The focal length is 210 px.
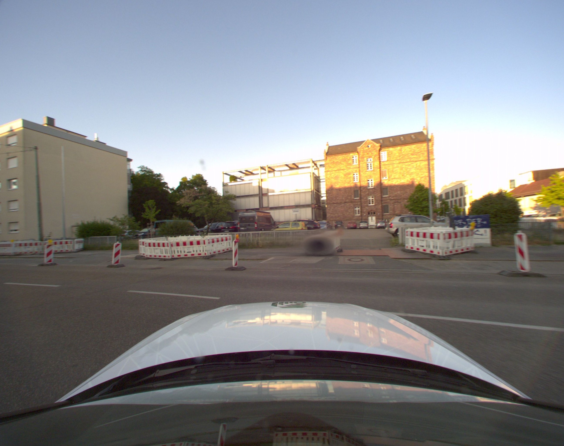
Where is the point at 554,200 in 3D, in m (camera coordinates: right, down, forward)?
(42.02, -3.31, 33.03)

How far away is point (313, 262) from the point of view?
9049 mm

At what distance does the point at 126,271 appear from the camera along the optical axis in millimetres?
9635

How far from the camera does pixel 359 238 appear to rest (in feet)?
54.0

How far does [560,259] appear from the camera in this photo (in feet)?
24.3

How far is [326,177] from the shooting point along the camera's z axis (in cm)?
5025

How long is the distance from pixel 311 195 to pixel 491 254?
43569 mm

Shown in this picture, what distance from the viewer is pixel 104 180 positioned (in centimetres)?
3487

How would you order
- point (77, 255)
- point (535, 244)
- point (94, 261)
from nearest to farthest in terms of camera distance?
point (535, 244) < point (94, 261) < point (77, 255)

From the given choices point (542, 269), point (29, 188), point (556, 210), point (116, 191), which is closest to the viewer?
point (542, 269)

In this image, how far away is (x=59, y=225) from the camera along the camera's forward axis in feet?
96.1

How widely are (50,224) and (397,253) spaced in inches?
1629

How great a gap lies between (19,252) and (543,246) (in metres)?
34.9

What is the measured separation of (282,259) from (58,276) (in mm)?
9424

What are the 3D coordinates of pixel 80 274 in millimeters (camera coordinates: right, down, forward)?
(-8934, 2254, 9176)

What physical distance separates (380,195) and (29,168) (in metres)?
56.2

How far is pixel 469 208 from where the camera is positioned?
13345mm

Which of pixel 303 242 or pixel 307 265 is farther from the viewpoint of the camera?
pixel 303 242

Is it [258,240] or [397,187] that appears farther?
[397,187]

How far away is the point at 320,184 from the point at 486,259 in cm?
4873

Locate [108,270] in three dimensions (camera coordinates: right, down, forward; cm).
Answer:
(-843, 227, 1000)

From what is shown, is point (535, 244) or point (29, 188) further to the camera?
point (29, 188)

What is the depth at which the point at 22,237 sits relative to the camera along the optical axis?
86.9 feet
